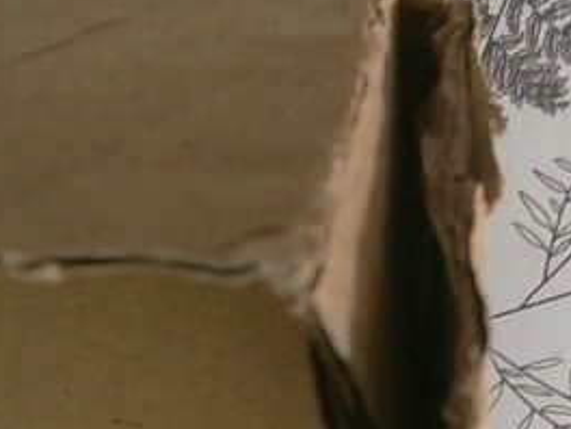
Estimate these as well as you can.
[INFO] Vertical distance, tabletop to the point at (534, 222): 0.00 m
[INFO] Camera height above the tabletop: 0.15 m
